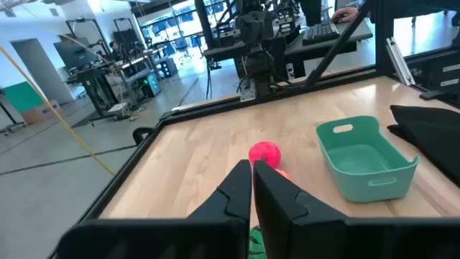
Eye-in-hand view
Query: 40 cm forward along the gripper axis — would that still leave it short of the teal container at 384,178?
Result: No.
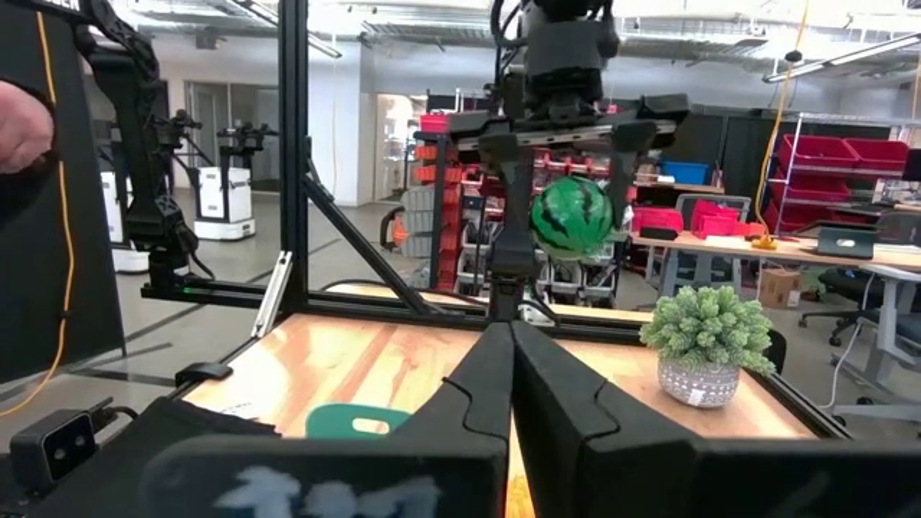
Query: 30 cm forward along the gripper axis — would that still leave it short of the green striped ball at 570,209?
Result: No.
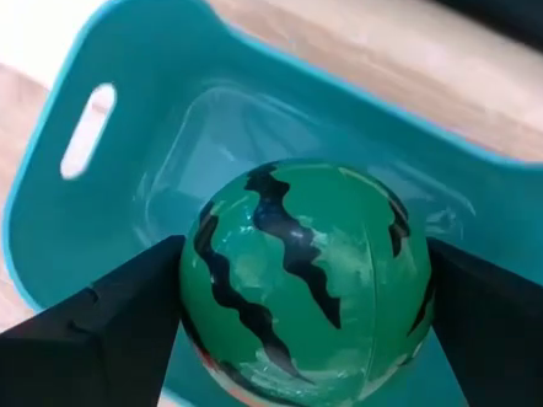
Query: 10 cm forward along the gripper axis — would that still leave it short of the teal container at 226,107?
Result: No.
